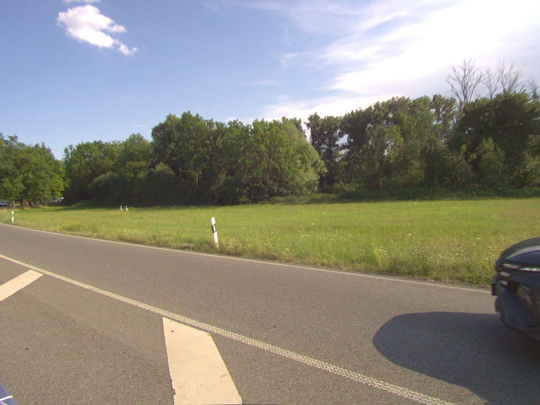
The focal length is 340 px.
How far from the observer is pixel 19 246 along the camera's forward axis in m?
11.9

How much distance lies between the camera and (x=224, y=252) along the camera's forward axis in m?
9.81

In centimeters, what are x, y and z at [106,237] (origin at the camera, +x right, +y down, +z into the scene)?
(-711, 146, 1415)

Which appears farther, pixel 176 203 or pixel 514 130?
pixel 176 203

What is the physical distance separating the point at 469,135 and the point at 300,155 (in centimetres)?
2315

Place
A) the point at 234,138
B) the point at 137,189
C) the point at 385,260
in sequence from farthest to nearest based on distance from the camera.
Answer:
the point at 137,189, the point at 234,138, the point at 385,260

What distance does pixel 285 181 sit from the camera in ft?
175

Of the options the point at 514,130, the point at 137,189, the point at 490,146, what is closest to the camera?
the point at 490,146

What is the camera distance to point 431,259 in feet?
22.7

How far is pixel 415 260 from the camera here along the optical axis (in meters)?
7.63

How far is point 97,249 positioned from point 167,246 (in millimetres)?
2278

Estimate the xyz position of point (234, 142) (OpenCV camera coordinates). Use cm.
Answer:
(-558, -907, 5188)

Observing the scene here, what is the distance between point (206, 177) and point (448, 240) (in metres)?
51.4

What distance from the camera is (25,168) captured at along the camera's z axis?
67.8 meters

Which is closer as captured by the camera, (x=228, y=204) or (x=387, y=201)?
(x=387, y=201)

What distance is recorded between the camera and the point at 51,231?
61.8 feet

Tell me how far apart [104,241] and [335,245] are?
9210mm

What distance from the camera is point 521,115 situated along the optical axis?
42030 millimetres

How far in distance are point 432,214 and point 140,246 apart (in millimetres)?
16741

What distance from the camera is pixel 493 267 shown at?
6.80 m

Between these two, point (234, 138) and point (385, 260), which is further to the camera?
point (234, 138)

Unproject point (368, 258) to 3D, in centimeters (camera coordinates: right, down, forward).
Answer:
(226, 125, 797)

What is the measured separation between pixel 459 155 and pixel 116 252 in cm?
4121
